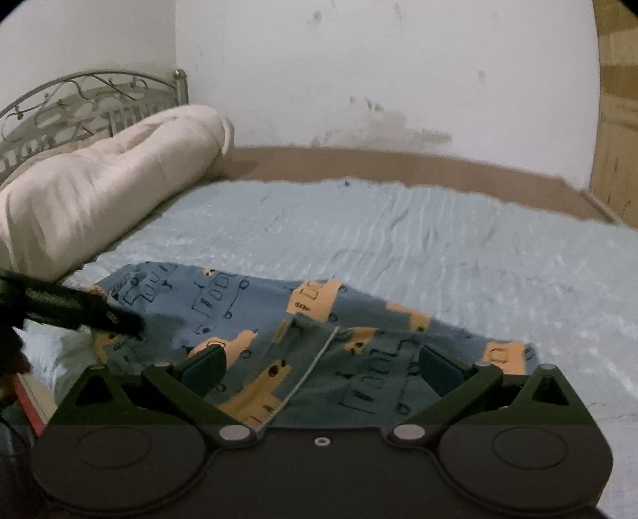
Between the rolled duvet near x=99, y=187 and the pale blue sheet near x=398, y=239, the distance is 550 mm.
From where the picture was taken, the pale blue sheet near x=398, y=239 is about 415 mm away.
The distance from the camera to the pants near x=303, y=339 comes out to 228 mm.
In camera coordinates, the rolled duvet near x=99, y=187 has a depth of 437 mm.
Point x=84, y=212 appears at a camera distance of 402 mm.
